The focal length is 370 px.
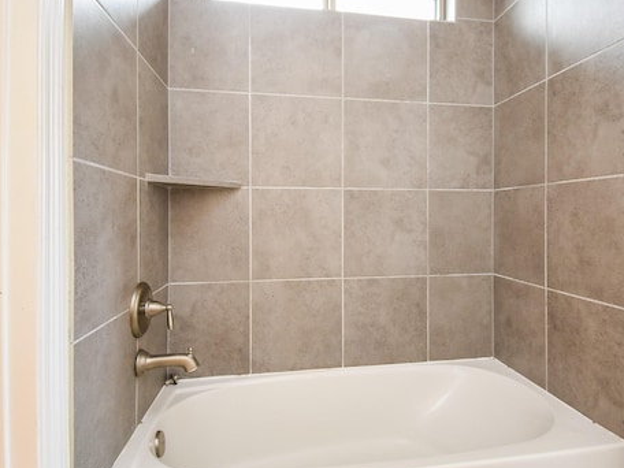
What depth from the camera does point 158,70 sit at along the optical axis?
1.33m

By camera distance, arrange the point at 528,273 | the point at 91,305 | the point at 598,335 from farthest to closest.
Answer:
the point at 528,273
the point at 598,335
the point at 91,305

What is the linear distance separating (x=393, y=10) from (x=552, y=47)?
2.47 feet

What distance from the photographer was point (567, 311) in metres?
1.17

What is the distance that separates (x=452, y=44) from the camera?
1.55 meters

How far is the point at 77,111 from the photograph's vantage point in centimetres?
79

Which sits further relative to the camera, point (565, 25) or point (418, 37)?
point (418, 37)

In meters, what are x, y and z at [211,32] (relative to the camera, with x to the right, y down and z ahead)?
(-0.39, -0.80, 1.46)

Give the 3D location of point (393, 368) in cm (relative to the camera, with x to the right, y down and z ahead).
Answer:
(35, 57, 156)

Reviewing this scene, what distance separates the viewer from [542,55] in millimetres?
1250

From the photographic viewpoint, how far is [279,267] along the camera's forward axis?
153 cm

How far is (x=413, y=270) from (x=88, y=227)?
3.95 ft

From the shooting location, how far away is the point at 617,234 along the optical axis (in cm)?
96

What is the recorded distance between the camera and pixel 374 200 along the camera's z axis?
61.1 inches

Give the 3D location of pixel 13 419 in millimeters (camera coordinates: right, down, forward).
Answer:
(-522, 325, 706)

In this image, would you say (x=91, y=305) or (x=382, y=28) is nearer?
(x=91, y=305)

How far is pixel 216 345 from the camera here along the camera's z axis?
153cm

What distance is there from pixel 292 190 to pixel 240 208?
0.22 meters

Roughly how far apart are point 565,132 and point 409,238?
2.28 feet

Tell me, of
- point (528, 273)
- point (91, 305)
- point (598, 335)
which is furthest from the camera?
point (528, 273)

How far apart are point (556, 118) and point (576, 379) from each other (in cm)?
86

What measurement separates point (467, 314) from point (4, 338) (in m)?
1.55

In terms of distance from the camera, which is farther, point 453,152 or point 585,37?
point 453,152
